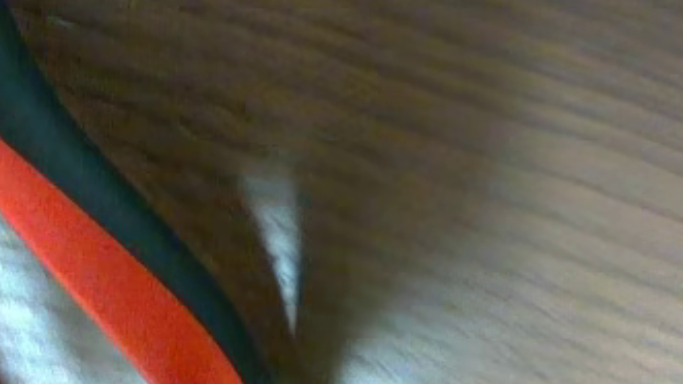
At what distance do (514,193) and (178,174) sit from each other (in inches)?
1.62

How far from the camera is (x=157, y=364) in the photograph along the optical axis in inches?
2.90

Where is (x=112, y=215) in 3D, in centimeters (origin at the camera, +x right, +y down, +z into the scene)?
(-2.5, 0.2, 7.0)

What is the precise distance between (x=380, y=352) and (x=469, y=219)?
0.023 metres

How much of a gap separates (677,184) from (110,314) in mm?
70

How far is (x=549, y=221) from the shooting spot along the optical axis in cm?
8.8

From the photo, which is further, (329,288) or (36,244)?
(329,288)

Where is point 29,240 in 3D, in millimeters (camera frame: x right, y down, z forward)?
(-33, 5, 68)

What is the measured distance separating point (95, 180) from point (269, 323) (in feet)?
0.108

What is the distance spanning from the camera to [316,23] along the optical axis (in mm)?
75

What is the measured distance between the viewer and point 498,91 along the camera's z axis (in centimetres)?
8.1

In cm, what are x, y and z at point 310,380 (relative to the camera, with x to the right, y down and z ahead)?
(-0.5, 2.7, 9.5)

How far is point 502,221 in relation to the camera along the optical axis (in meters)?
0.087

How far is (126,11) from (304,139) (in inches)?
0.97

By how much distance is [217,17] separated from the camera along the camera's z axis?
0.074 meters

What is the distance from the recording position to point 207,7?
73 millimetres

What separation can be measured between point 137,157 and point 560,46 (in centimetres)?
5.0

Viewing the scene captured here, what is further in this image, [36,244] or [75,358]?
[75,358]

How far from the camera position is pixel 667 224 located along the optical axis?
0.295ft

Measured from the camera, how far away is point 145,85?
7.6cm
